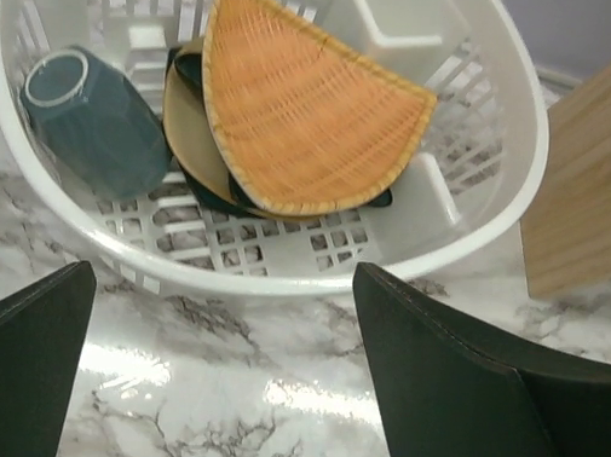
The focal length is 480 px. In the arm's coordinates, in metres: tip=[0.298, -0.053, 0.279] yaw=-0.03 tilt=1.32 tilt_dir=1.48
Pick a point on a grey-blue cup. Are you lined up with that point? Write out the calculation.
Grey-blue cup: at (90, 117)
Going straight down, the gripper lands at: (161, 375)
Offset right in the picture ≈ -0.065 m
Offset up in the picture ≈ 0.146 m
Picture right, in the arm's axes = (cos(yaw), sin(yaw)) = (cos(-0.03), sin(-0.03)) = (1.000, -0.030)
Picture up, in the arm's axes = (-sin(yaw), cos(yaw)) = (0.030, 1.000)
Move = offset right * picture right + offset up * picture up = -0.065 * (1.000, -0.030) + 0.146 * (0.030, 1.000) = (-0.061, 0.148) m
Target = tip + move = (0.298, -0.053) + (-0.061, 0.148) = (0.237, 0.095) m
Distance to move = sqrt((-0.061)^2 + 0.148^2) = 0.160 m
Lined up (within 0.02 m)? 0.160 >= 0.02, so no
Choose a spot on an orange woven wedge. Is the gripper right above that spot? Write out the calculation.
Orange woven wedge: at (316, 127)
Going straight down, the gripper lands at: (161, 375)
Offset right in the picture ≈ 0.121 m
Offset up in the picture ≈ 0.208 m
Picture right, in the arm's axes = (cos(yaw), sin(yaw)) = (cos(-0.03), sin(-0.03)) = (1.000, -0.030)
Picture up, in the arm's axes = (-sin(yaw), cos(yaw)) = (0.030, 1.000)
Move = offset right * picture right + offset up * picture up = 0.121 * (1.000, -0.030) + 0.208 * (0.030, 1.000) = (0.127, 0.204) m
Target = tip + move = (0.298, -0.053) + (0.127, 0.204) = (0.425, 0.151) m
Distance to move = sqrt(0.127^2 + 0.204^2) = 0.240 m
Lined up (within 0.02 m)? 0.240 >= 0.02, so no
